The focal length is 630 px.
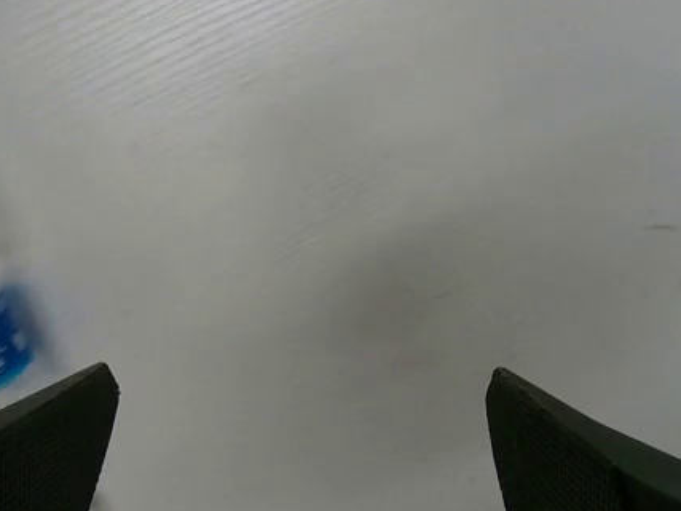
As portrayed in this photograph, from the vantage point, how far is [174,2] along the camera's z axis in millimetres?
303

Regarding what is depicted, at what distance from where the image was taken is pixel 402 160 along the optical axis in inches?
12.66

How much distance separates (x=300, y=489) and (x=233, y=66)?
0.24 meters

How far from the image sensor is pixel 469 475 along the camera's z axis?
14.41 inches

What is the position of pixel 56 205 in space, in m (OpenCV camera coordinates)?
(-0.148, -0.026, 0.325)

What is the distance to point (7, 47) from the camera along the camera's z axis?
0.31 meters

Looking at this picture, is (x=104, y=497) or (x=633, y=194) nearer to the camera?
(x=633, y=194)

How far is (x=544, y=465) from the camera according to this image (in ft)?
0.35

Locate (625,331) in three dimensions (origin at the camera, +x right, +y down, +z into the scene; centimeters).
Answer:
(15.8, 4.2, 34.5)

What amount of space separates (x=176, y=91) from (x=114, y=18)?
0.142ft

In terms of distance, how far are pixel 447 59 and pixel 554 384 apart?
0.609ft

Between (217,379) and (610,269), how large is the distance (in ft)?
0.73

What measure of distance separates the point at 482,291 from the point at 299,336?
103mm

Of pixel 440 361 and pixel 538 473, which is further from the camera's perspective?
pixel 440 361

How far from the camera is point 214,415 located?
13.96 inches

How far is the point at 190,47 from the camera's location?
1.009 feet

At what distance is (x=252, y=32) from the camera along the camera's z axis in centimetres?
30.7

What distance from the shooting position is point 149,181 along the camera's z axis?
32.3cm

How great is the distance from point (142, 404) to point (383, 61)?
0.23 metres

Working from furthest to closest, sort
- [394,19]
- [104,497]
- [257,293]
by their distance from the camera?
[104,497] > [257,293] > [394,19]

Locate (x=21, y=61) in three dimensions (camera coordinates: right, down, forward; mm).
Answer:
(-156, -94, 308)

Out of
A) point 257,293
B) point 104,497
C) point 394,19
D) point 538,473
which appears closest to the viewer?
point 538,473

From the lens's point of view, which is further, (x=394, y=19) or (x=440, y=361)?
(x=440, y=361)
